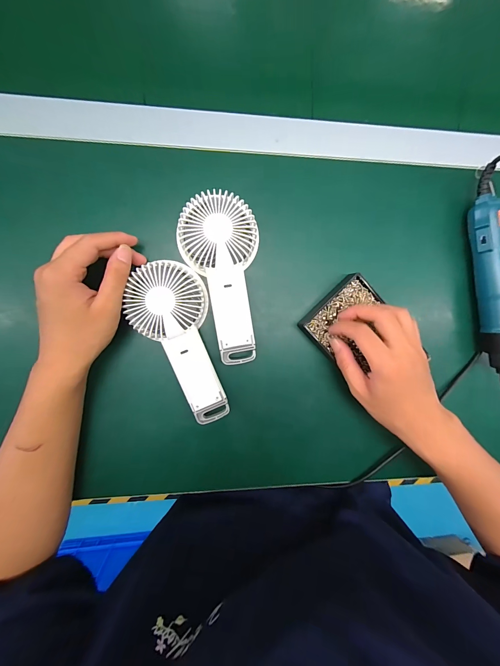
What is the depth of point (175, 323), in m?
0.273
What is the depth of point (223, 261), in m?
0.277
